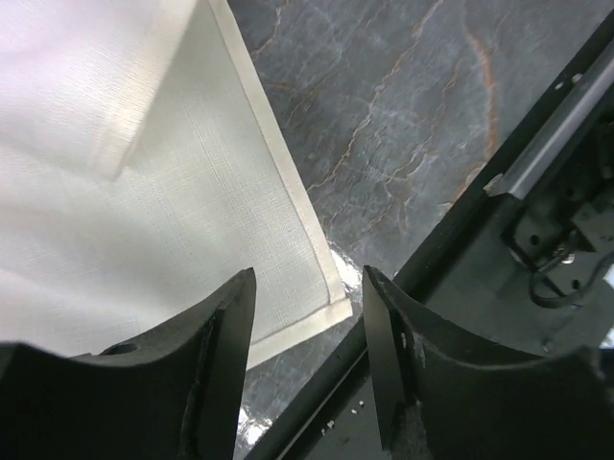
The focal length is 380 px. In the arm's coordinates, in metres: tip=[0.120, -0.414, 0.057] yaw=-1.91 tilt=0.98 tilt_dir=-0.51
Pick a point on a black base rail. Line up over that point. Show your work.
Black base rail: at (537, 163)
Where the gripper would land: (288, 275)
Error right in the image ≈ 0.156 m
Error up in the image ≈ 0.066 m
Image right, in the arm's axes = (cos(yaw), sin(yaw)) = (cos(-1.91), sin(-1.91)) = (-0.333, -0.943)
Image up, in the arm's axes = (-sin(yaw), cos(yaw)) = (0.943, -0.333)
Move = error right × image right + error up × image up = 0.156 × (-0.333, -0.943) + 0.066 × (0.943, -0.333) = (0.010, -0.169) m
New position = tip + move = (0.120, -0.414) + (0.010, -0.169) = (0.130, -0.583) m
Length of the move = √(0.010² + (-0.169)²) = 0.169 m
Lined up before moving (within 0.02 m)? 0.169 ≥ 0.02, so no
